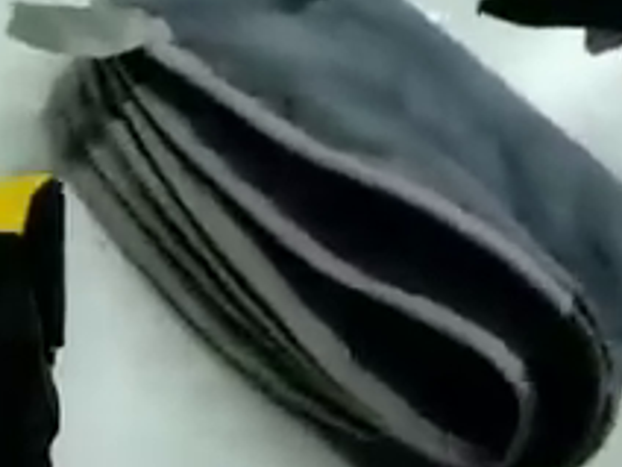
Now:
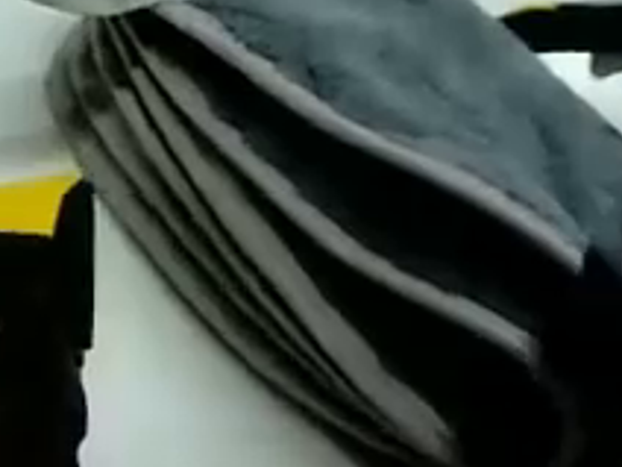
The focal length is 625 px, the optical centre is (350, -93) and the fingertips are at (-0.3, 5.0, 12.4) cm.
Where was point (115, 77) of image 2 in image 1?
[109, 111]
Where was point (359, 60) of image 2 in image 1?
[329, 87]
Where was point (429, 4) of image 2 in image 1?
[394, 33]
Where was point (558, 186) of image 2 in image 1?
[514, 197]
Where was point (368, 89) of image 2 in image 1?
[337, 114]
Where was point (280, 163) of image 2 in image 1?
[259, 184]
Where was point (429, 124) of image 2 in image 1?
[393, 144]
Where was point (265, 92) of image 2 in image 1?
[243, 120]
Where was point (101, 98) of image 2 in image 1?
[97, 131]
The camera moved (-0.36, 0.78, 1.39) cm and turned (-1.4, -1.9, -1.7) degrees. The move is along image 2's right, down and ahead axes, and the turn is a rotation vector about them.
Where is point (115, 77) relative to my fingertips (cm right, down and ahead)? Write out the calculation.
In image 1: (109, 111)
Lens distortion: too large to triangulate
Depth ≈ 14.5 cm
Right of the camera ≈ -5.9 cm
Down from the camera ≈ 4.3 cm
From the fingertips = (right, down, depth) - fingertips = (-5.9, 4.3, 14.5) - (-0.3, 5.0, 12.4) = (-5.6, -0.7, 2.1) cm
Would the fingertips close on that exact spot? no
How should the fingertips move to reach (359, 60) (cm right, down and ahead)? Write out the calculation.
In image 1: (329, 87)
Lens distortion: too large to triangulate
Depth ≈ 15.1 cm
Right of the camera = (x - centre x) * depth / focal length = (359 - 350) * 15.1 / 625 = 0.2 cm
Down from the camera = (y - centre y) * depth / focal length = (60 - (-93)) * 15.1 / 625 = 3.7 cm
From the fingertips = (right, down, depth) - fingertips = (0.2, 3.7, 15.1) - (-0.3, 5.0, 12.4) = (0.5, -1.3, 2.7) cm
Would the fingertips close on that exact spot? no
